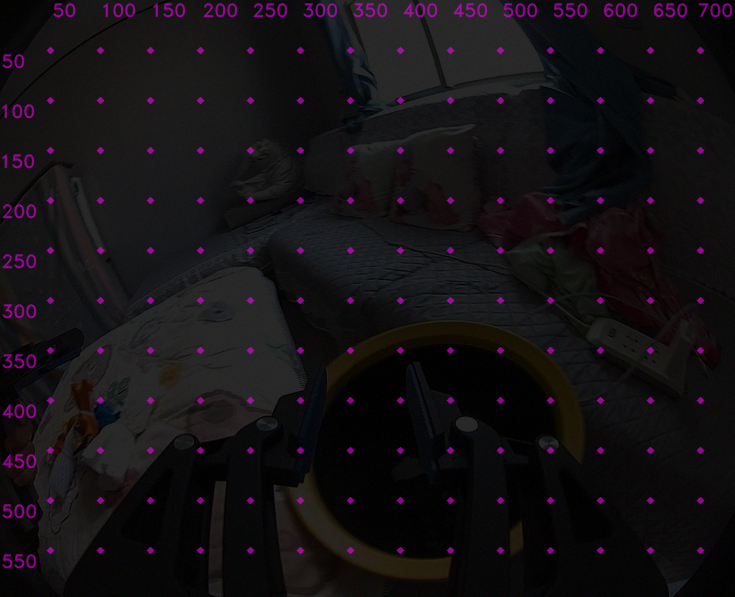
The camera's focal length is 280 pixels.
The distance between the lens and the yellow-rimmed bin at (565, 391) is 0.199 metres.
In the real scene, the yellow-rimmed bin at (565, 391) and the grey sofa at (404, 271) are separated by 0.506 metres, point to point.
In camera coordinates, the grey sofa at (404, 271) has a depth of 0.675 metres.
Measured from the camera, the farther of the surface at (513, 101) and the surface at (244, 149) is the surface at (244, 149).
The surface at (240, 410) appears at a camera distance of 0.258 metres.
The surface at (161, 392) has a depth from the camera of 0.288 metres.
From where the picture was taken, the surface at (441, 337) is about 0.317 metres away.
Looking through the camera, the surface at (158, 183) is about 1.694 metres away.
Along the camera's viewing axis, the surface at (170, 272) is 1.402 metres out.
